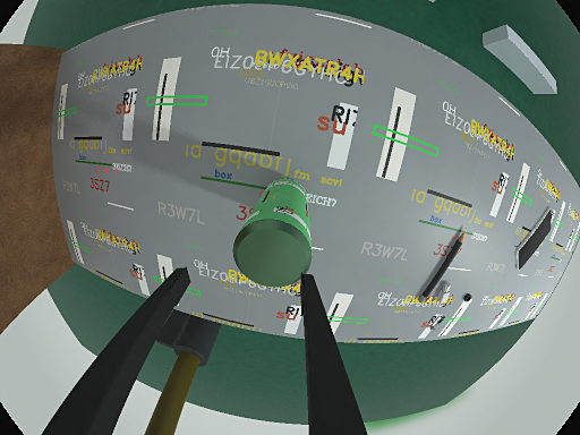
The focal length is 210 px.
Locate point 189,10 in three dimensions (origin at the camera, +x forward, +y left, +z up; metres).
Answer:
(0.165, 0.133, 0.275)

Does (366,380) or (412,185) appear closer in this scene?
(412,185)

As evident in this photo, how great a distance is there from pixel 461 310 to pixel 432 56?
0.480m

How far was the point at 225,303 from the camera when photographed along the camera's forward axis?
0.332 m

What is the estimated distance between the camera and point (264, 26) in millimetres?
180

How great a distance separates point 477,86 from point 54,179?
2.646 ft

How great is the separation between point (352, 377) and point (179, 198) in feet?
8.298

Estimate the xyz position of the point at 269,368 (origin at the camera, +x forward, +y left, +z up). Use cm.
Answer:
(178.2, 21.2, -153.1)

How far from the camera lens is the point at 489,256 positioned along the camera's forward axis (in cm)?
27.7

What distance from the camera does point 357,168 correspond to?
24.0 cm

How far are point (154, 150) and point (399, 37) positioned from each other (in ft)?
1.153

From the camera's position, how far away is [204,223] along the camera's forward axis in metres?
0.278

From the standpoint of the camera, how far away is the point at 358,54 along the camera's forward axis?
18.8 centimetres

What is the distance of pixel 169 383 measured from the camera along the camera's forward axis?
294mm

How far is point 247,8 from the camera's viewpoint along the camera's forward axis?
16.9 centimetres

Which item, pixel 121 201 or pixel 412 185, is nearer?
pixel 412 185

